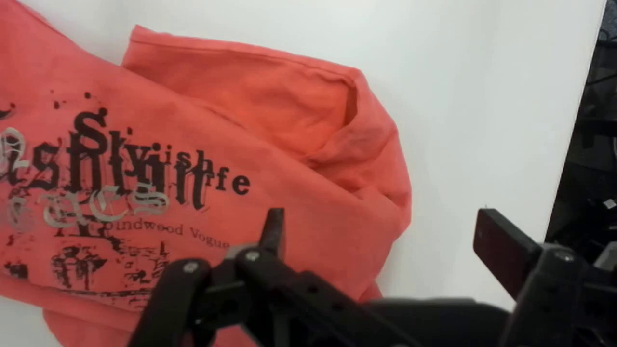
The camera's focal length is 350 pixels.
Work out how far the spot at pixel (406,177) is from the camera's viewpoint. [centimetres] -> about 27.3 centimetres
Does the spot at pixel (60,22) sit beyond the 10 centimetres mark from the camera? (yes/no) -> yes
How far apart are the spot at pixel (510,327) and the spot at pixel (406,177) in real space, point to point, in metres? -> about 0.203 metres
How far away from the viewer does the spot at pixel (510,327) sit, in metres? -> about 0.076 metres
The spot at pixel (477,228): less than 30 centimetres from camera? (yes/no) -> yes
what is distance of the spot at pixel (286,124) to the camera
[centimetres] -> about 26.3 centimetres
